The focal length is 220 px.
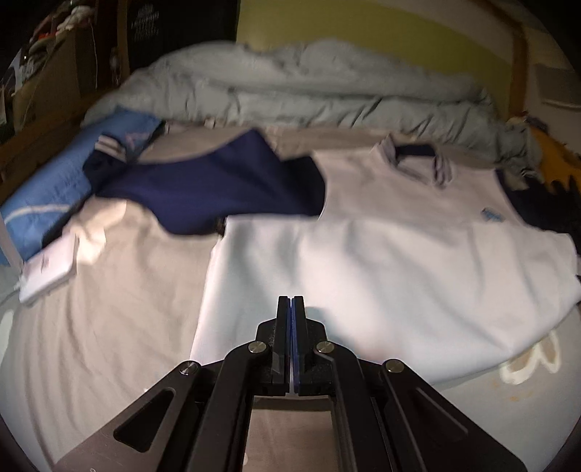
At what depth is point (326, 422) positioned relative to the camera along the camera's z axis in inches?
4.13

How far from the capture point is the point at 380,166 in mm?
369

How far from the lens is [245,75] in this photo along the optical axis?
0.449 m

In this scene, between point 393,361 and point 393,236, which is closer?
point 393,361

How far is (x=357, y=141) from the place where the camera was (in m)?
0.469

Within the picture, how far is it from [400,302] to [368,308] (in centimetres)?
2.7

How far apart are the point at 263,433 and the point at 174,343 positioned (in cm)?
9.2

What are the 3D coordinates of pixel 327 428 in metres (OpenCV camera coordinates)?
(0.023, 0.114, 0.101)

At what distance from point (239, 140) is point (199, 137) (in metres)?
0.275

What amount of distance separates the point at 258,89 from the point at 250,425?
0.644m

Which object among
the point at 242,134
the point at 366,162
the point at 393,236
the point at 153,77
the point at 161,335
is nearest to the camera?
the point at 161,335

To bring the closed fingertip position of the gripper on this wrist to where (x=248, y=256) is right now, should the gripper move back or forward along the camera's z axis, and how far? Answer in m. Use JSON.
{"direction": "forward", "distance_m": 0.034}

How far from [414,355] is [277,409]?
0.095 meters

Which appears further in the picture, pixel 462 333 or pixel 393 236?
pixel 393 236

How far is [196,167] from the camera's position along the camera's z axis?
1.061 ft

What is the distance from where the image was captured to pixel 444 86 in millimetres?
442

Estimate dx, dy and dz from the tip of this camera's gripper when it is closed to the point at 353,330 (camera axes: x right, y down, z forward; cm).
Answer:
(4.1, 2.1, 0.2)

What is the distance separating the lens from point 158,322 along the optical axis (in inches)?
5.97

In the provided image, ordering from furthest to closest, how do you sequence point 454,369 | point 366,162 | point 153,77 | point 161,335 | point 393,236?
point 153,77
point 366,162
point 393,236
point 161,335
point 454,369

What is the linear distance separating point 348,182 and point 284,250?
0.204 metres

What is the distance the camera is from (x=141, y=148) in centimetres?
46.3

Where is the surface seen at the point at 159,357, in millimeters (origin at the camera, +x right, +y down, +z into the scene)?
(-98, 85, 131)

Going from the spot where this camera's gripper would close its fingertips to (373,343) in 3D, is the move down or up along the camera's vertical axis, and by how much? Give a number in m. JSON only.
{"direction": "down", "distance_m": 0.029}

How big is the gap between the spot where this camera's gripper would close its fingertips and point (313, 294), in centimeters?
2.5

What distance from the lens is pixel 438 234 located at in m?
0.183

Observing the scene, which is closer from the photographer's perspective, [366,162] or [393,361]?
[393,361]

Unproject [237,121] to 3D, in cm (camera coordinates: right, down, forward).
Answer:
(-14.5, -33.8, 53.7)
